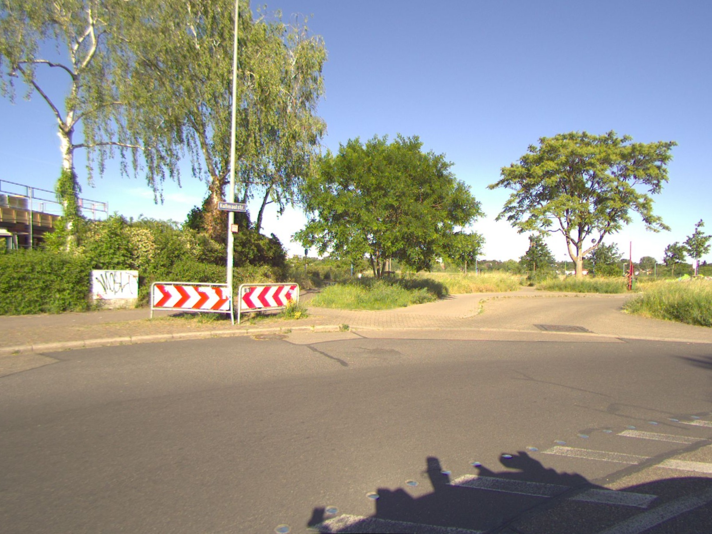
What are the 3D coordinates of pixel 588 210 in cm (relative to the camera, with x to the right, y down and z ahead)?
(1897, -440, 3533)

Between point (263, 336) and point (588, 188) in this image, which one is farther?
point (588, 188)

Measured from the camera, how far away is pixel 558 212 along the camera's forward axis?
1197 inches

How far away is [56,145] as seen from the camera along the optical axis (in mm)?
12545

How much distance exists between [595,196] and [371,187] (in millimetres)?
28011

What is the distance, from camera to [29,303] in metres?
11.3

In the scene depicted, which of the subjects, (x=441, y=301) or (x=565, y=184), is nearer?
(x=441, y=301)

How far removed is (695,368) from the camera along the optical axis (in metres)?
6.64

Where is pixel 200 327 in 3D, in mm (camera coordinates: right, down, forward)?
(-3561, 1340, 10137)

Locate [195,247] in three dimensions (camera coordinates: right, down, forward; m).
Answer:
(-6.08, -0.72, 16.79)

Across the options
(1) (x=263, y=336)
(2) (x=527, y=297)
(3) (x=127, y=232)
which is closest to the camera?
(1) (x=263, y=336)

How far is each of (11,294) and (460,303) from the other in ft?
45.4

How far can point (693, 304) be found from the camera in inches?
581

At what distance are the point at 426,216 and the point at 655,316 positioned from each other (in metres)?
8.84

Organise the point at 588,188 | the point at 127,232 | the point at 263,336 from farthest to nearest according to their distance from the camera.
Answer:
the point at 588,188
the point at 127,232
the point at 263,336

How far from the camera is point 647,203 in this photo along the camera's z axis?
30877 millimetres

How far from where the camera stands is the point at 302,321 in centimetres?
1057

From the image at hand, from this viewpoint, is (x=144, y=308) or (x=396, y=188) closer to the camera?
(x=144, y=308)

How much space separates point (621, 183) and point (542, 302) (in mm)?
16445

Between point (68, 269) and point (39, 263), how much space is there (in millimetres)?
635

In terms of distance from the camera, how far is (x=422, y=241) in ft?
53.1

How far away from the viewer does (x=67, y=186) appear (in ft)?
41.7

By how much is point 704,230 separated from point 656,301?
22.3 meters
